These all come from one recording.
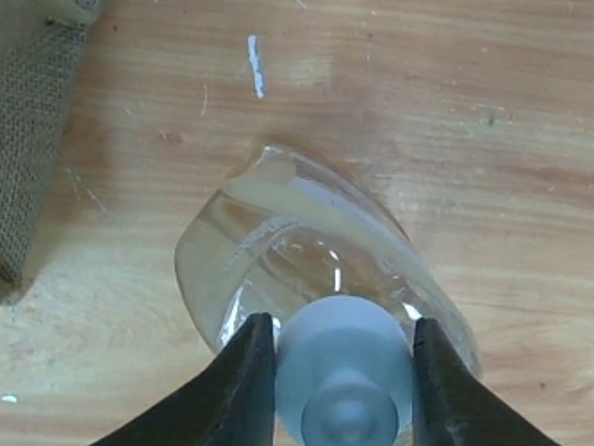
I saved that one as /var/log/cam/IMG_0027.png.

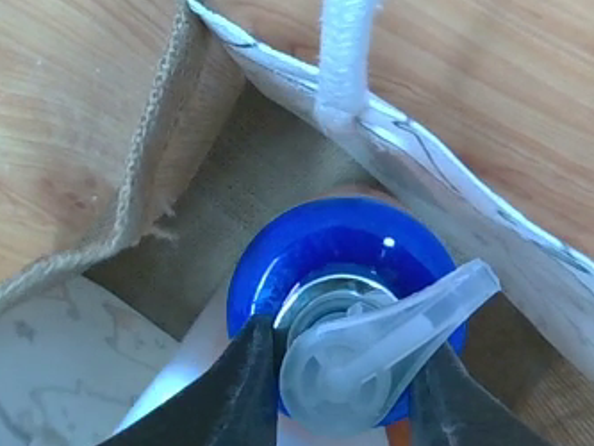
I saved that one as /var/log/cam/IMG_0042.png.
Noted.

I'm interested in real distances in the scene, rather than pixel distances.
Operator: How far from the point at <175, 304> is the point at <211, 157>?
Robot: 0.069 m
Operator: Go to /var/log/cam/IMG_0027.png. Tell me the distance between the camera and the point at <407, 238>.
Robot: 0.314 m
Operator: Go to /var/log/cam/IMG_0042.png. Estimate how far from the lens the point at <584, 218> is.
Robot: 0.319 m
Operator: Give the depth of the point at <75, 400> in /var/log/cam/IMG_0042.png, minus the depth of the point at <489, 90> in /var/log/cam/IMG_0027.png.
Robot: -0.079 m
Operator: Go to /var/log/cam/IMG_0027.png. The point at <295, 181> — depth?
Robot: 0.284 m
